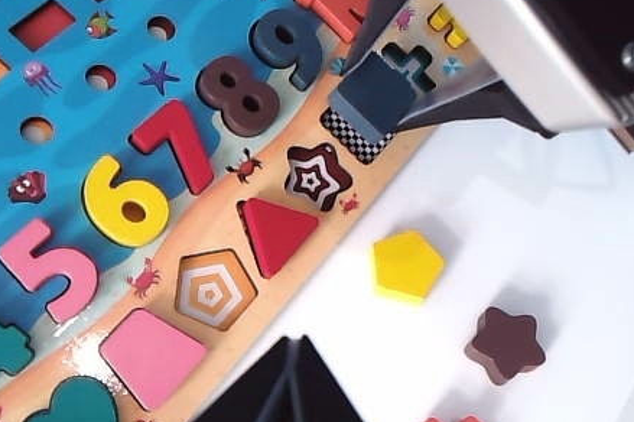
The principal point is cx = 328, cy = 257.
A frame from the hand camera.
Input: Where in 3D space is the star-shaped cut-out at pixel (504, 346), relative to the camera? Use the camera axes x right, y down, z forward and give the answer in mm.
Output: (81, 41, 302)
